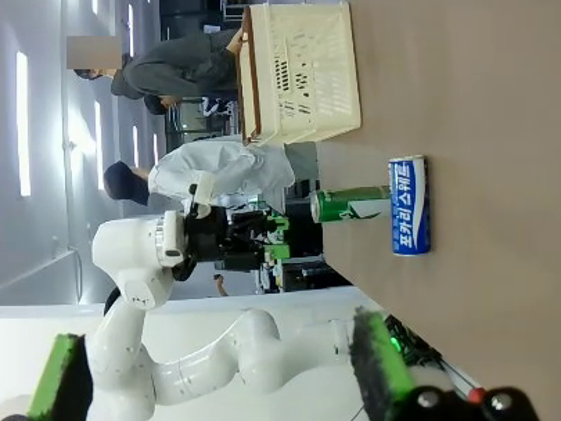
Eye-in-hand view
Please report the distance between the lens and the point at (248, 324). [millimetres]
1129 millimetres
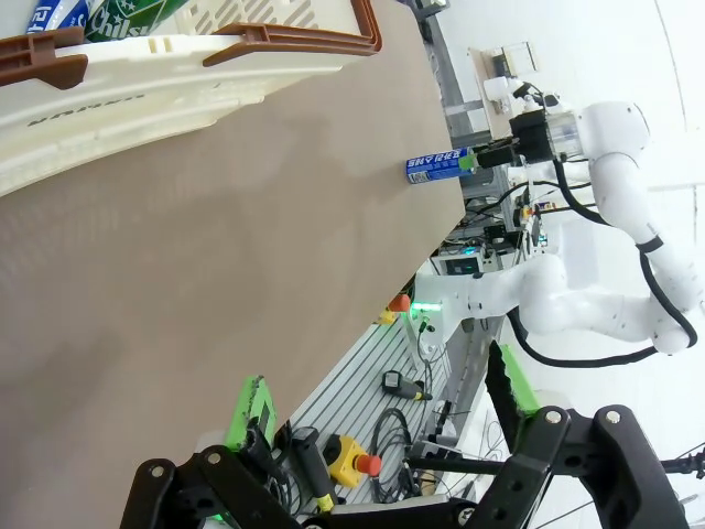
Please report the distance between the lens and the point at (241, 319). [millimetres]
404 millimetres
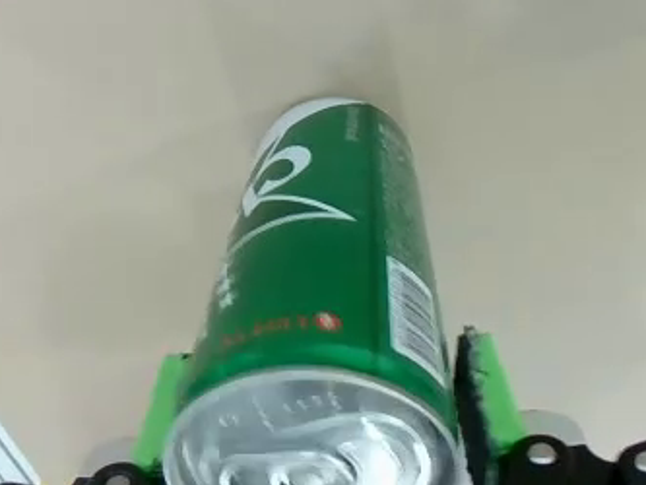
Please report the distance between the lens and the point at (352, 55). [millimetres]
209 millimetres
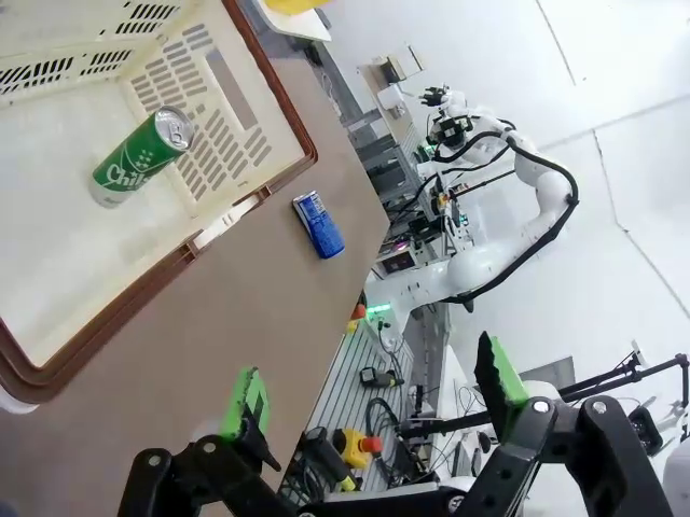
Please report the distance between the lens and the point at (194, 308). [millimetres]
462 millimetres
